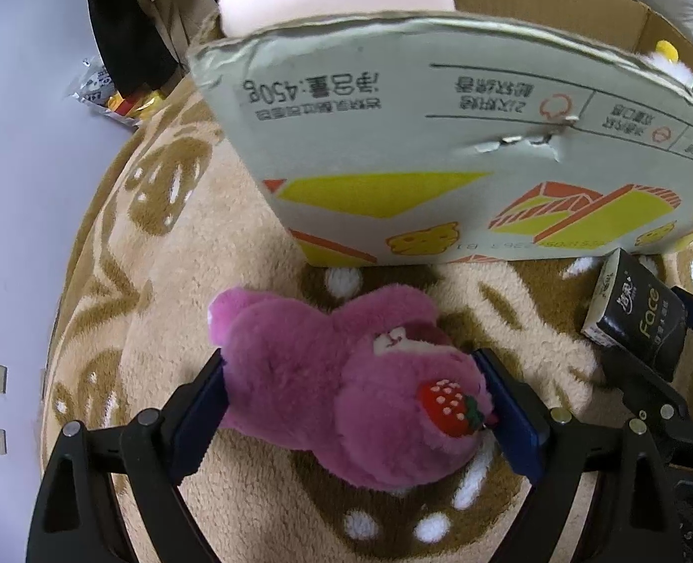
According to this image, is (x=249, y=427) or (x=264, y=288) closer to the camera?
(x=249, y=427)

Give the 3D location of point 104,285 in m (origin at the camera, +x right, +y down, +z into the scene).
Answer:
(-0.185, 0.006, 0.182)

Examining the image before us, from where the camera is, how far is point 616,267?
0.104 metres

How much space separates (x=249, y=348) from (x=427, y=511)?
10.5 cm

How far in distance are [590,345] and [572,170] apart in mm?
100

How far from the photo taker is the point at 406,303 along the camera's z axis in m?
0.109

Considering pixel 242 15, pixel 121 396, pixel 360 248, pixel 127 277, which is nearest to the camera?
pixel 242 15

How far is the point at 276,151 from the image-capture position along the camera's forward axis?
66mm

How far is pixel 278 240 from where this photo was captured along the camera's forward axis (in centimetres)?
15.2

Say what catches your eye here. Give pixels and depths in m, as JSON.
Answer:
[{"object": "pink plush bear", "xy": [353, 391], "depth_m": 0.086}, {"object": "cardboard box", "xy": [458, 141], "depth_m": 0.060}]

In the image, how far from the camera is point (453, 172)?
7.1 centimetres

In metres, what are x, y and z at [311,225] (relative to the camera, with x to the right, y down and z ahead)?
(-0.012, -0.019, 0.102)

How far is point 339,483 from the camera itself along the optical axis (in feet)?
0.372

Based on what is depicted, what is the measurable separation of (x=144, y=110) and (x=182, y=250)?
88.1cm

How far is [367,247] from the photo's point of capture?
118 millimetres

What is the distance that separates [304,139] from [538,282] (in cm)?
12.7

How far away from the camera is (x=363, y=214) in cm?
9.3

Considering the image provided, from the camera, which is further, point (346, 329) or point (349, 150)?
point (346, 329)
